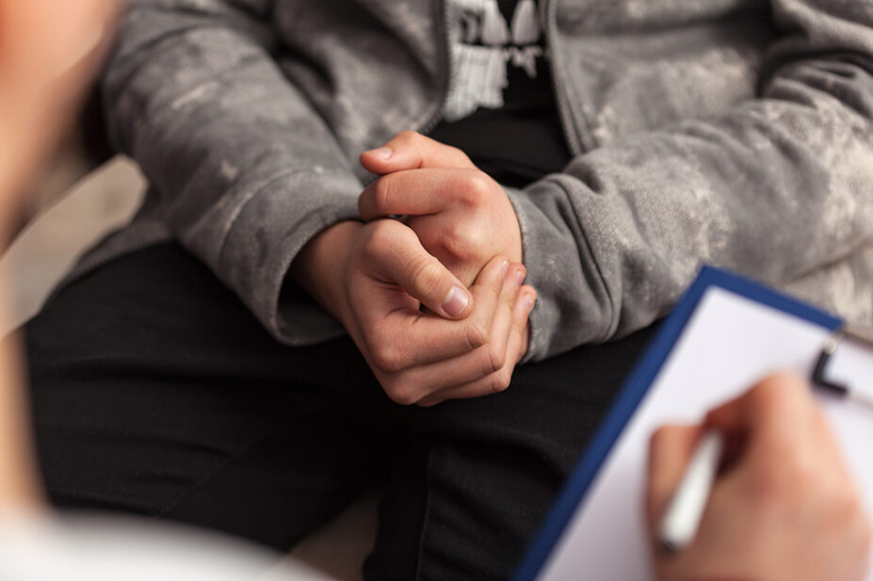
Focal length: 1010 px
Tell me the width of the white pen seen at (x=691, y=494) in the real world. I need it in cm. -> Around 1.2 centimeters, I'd say.
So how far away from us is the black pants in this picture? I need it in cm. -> Its depth is about 62.6 centimeters.
